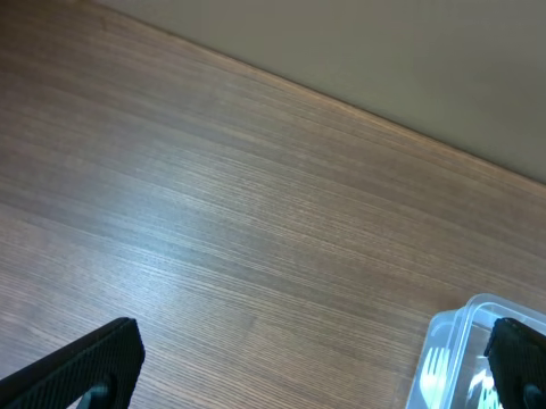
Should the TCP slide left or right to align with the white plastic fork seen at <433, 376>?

right

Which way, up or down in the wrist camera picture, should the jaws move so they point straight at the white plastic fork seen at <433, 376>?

down

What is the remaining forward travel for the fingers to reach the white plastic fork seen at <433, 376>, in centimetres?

about 19.8 centimetres

